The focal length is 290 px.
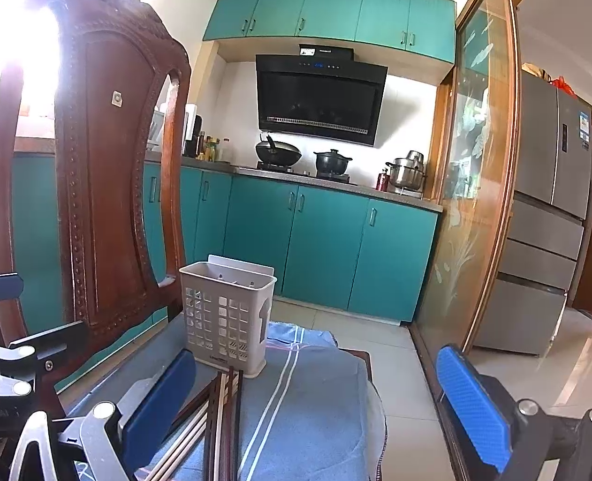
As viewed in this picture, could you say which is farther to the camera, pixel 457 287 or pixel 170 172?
pixel 457 287

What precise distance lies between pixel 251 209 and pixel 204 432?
153.8 cm

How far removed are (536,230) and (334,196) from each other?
4.107 ft

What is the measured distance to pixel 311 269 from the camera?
1.734 m

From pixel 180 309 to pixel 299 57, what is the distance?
180.2cm

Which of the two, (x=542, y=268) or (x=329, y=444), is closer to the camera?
(x=329, y=444)

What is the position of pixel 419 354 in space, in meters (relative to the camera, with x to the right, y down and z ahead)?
(0.644, 0.593, 1.331)

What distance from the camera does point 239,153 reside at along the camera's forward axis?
221.4 centimetres

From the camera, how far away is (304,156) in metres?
2.118

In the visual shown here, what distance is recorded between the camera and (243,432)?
29.6 cm

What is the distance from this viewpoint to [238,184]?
1744 millimetres

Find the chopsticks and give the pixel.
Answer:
(218, 440)

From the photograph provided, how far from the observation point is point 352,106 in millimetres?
1846

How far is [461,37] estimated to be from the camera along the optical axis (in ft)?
4.488

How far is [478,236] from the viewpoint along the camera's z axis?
1.001 metres

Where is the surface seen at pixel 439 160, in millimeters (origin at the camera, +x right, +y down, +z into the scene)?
(975, -572, 1768)

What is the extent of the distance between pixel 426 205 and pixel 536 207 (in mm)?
708

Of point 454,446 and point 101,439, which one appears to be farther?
point 454,446
